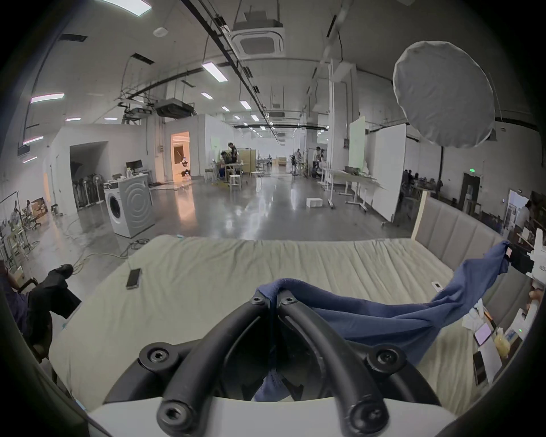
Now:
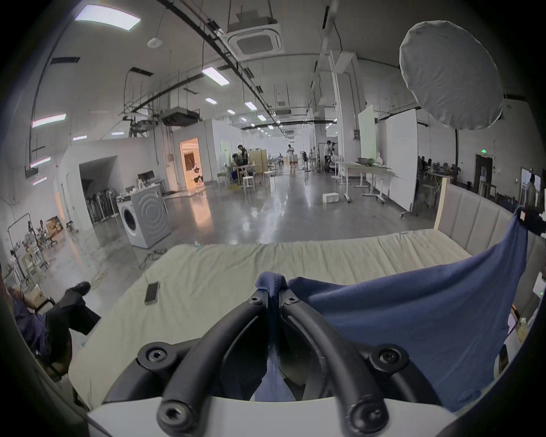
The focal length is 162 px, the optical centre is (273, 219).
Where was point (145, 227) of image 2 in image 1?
[130, 216]
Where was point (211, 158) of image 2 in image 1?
[200, 153]
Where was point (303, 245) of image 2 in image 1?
[282, 243]
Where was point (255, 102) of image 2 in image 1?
[250, 101]
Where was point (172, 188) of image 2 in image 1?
[159, 180]
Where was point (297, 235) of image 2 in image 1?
[278, 236]
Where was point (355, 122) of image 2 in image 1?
[347, 131]
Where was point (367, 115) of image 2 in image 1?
[359, 125]
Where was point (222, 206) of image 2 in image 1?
[207, 202]
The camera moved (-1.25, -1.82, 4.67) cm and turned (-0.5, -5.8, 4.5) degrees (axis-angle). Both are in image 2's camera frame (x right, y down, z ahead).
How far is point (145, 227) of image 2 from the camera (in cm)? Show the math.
Same point in image 1: (130, 216)
Lens distortion: too large to triangulate
Depth by eye ≈ 184.6 cm
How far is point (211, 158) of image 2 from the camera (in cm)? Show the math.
Same point in image 1: (200, 153)
Lens distortion: too large to triangulate
Depth by eye ≈ 637.8 cm
